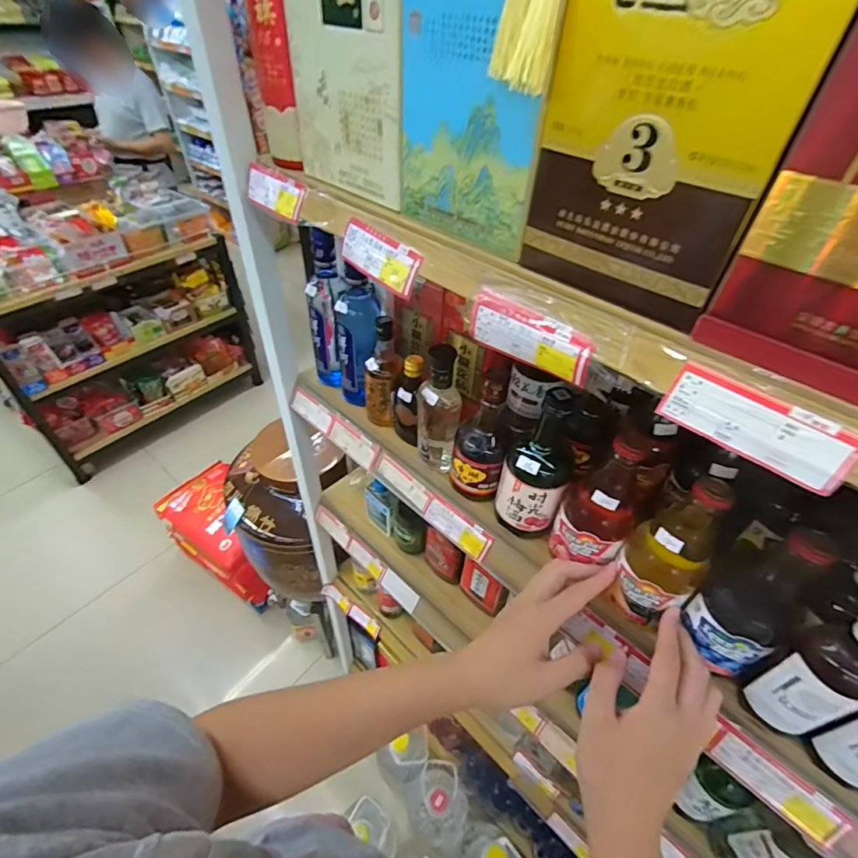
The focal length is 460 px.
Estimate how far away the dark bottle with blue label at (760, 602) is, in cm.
36.3
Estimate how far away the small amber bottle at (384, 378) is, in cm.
59.0
